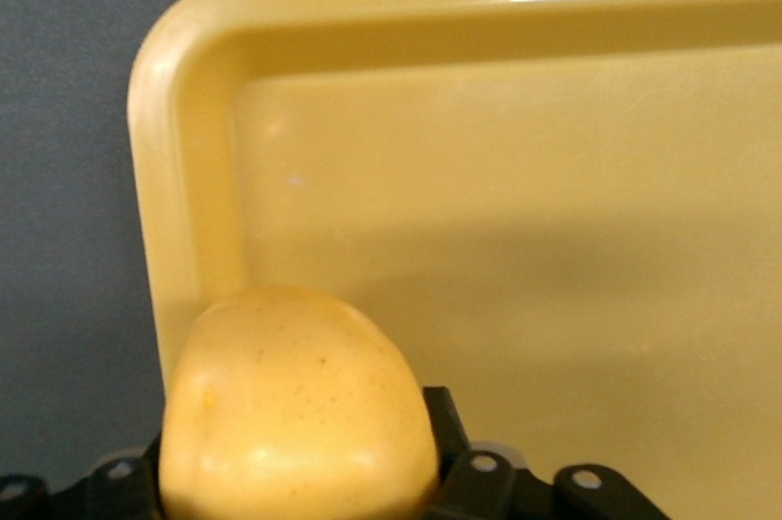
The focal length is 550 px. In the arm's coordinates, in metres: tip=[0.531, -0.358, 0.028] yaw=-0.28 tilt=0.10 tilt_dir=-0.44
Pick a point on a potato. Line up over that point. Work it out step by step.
Potato: pixel (299, 454)
Spot straight below the gripper: (317, 395)
Gap right in the image ~ -0.005 m
Gap up in the image ~ 0.027 m, ignoring height (the point only appears below the landing spot because of the viewpoint)
Image right, in the arm's axes = (cos(yaw), sin(yaw)) = (cos(-0.28), sin(-0.28)) = (0.961, -0.276)
Image up, in the arm's axes = (-sin(yaw), cos(yaw)) = (0.276, 0.961)
Move = gap right * image right + gap up * image up = -0.005 * (0.961, -0.276) + 0.027 * (0.276, 0.961) = (0.003, 0.027) m
Goal = tip + move = (0.531, -0.358) + (0.003, 0.027) = (0.534, -0.331) m
Distance to move = sqrt(0.003**2 + 0.027**2) = 0.027 m
Lined up already (within 0.02 m)? 0.027 >= 0.02, so no
